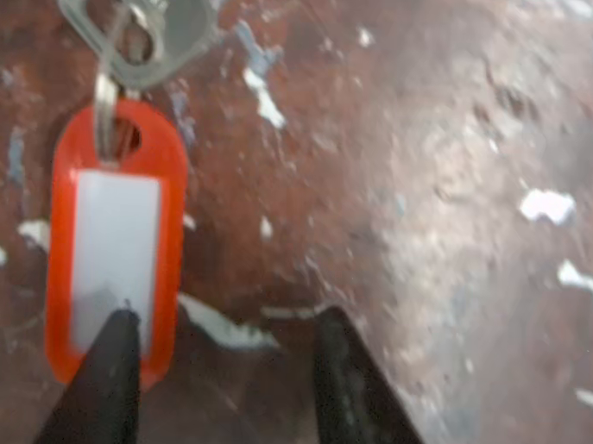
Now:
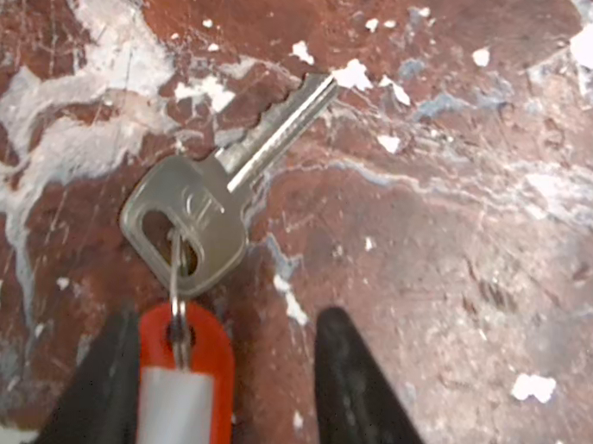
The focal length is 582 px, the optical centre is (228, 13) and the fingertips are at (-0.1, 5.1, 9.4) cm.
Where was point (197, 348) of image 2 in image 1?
[142, 151]
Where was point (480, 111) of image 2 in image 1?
out of view
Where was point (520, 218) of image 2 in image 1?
[559, 14]
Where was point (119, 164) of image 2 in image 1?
out of view
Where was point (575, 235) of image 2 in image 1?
out of view
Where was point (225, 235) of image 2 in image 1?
[187, 20]
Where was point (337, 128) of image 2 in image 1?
out of view
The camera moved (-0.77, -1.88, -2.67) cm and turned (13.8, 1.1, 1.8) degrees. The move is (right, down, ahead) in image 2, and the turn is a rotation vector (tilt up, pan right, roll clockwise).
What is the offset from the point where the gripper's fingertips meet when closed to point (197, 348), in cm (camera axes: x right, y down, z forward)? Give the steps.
Match in image 1: (142, 151)
Lens distortion: small
Without the rotation = (142, 151) rotated by (-13.8, -1.1, -1.8) degrees = (129, 315)
Parallax in x = 129 - 197 = -68 px
Pixels from centre = 129 - 228 = -99 px
Depth = (focal length · move right - pixels from centre · move ahead) / parallax = (582 · (-0.77) - (-99) · (-2.67)) / (-68) = (-448.14 - 264.33) / (-68) = -712.47 / (-68) = 10.5 cm
Right of the camera ≈ -0.6 cm
Down from the camera ≈ 5.7 cm
From the fingertips = (right, down, depth) - fingertips = (-0.6, 5.7, 10.5) - (-0.1, 5.1, 9.4) = (-0.5, 0.6, 1.1) cm
If I closed now, would that point be between the fingertips? maybe
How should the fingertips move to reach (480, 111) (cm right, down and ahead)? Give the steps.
Match in image 1: out of view, so can't triangulate
Estimated depth ≈ 12.7 cm
Right of the camera = (x - centre x) · depth / focal length = (480 - 228) · 12.7 / 582 = 5.5 cm
Down from the camera = (y - centre y) · depth / focal length = (111 - 13) · 12.7 / 582 = 2.1 cm
From the fingertips = (right, down, depth) - fingertips = (5.5, 2.1, 12.7) - (-0.1, 5.1, 9.4) = (5.6, -3.0, 3.3) cm
If I closed now, would that point be between the fingertips? no
